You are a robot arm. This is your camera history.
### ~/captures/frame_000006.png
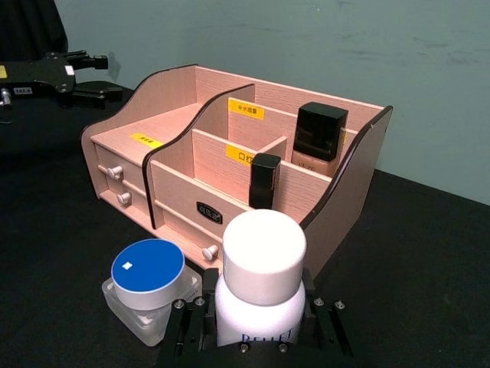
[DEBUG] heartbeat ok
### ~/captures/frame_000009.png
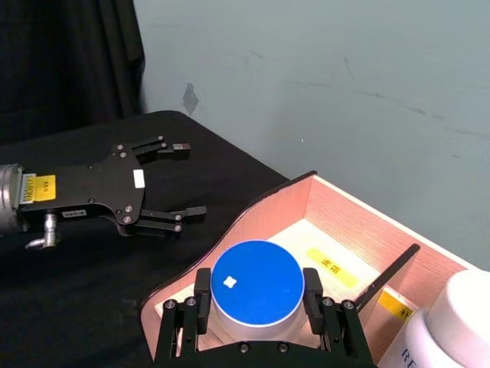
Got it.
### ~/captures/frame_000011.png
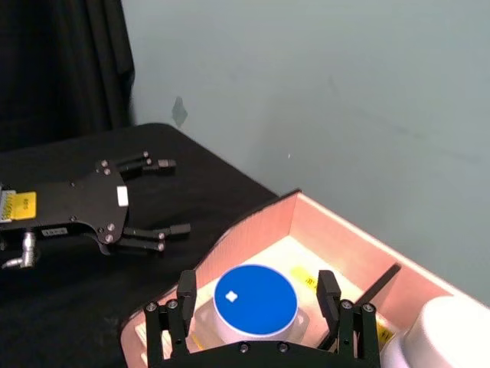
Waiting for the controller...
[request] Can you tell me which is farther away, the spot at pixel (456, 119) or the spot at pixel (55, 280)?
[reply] The spot at pixel (55, 280).
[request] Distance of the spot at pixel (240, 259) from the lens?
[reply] 28 cm.
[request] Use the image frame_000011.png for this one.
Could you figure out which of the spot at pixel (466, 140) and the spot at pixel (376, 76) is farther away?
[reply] The spot at pixel (376, 76).
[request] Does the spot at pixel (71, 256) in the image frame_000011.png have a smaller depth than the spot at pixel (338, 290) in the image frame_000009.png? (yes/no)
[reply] No.
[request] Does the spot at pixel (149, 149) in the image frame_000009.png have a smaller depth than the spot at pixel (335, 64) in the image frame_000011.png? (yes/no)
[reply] Yes.
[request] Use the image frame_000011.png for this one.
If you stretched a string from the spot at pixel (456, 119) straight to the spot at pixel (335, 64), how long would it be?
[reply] 15 cm.
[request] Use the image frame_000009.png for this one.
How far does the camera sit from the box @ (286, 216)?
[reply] 30 cm.
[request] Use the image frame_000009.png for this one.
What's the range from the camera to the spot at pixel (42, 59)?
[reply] 76 cm.
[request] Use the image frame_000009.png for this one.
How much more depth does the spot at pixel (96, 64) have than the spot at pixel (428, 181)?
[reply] 42 cm.
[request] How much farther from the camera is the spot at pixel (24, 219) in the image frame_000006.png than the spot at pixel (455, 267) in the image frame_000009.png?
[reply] 13 cm.
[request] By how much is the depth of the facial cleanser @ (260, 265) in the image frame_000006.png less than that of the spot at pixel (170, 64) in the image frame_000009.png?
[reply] 61 cm.
